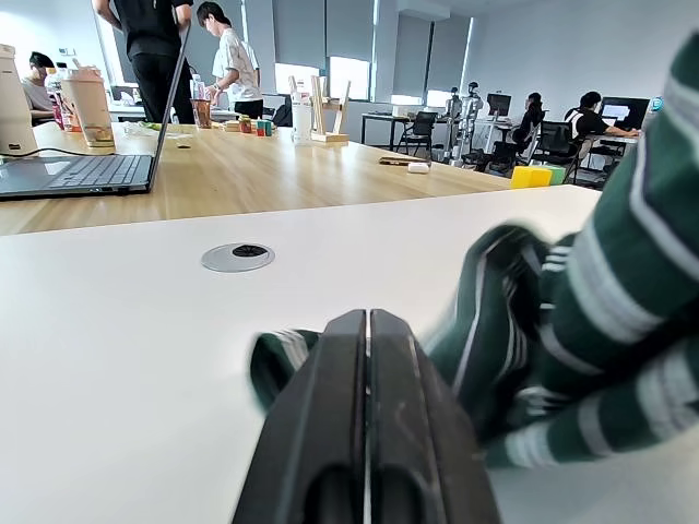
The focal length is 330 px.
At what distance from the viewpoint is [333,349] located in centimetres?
7.3

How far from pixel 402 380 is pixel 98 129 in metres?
1.077

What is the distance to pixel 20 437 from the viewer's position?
0.138 metres

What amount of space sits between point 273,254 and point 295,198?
0.247m

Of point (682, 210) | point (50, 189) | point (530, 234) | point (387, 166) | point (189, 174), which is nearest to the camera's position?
point (682, 210)

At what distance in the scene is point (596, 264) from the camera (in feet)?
0.304

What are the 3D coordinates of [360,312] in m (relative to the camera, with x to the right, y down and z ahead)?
(0.001, 0.008, 0.091)

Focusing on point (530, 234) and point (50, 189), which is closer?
point (530, 234)

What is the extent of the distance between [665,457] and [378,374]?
17.5 centimetres

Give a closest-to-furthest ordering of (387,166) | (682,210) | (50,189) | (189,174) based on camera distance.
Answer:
(682,210) < (50,189) < (189,174) < (387,166)

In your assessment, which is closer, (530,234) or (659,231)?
(659,231)

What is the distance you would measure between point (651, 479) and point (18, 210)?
615 millimetres

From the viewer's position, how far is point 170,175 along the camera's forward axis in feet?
1.927

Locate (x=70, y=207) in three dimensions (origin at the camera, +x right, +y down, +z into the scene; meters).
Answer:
(-0.356, -0.096, 0.408)

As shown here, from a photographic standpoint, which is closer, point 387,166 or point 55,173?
point 55,173

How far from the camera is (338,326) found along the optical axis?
0.267 feet

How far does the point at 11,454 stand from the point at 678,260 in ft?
0.781

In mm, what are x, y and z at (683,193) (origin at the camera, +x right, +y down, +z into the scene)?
(75, -21, 76)

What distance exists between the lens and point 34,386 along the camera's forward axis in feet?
0.525

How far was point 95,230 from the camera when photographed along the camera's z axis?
0.318 m

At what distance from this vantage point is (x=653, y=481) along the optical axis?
14.1 centimetres

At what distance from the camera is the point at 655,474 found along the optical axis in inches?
5.68

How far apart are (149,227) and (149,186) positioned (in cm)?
20.0
